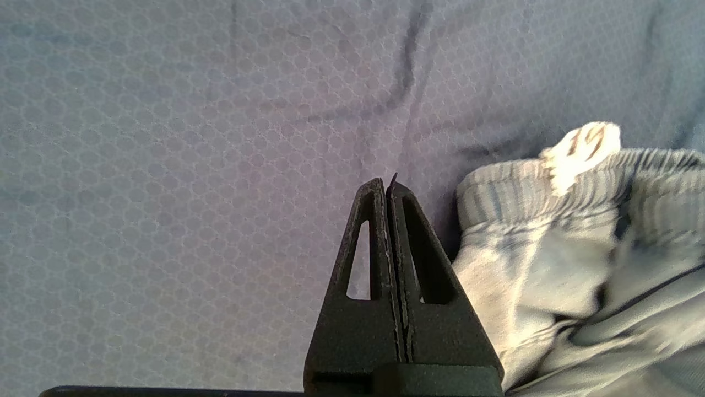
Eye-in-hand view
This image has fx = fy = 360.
Could you estimate how far the spot at (90,46) is from the camera in cm?
=> 15.2 centimeters
What's the z-distance of the spot at (134,125) from the camera in cm?
=> 16.3 centimeters
What is the depth value of the spot at (50,336) in cm?
=> 17.3 centimeters
I want to know how far the spot at (295,95) is from the camera. Measure in cm.
=> 18.1 centimeters
Quick one: the spot at (430,169) nearer the lens than the spot at (129,107)? Write 1 for yes and 0 for no.
=> 0
